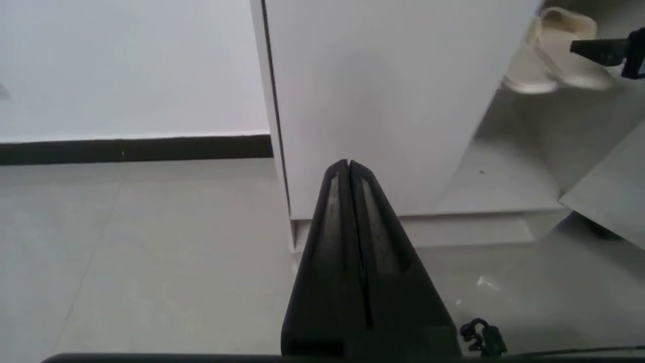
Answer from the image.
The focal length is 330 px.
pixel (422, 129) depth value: 12.6 inches
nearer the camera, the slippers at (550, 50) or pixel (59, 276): The slippers at (550, 50)
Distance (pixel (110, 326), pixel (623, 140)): 26.6 inches
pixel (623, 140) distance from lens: 13.6 inches
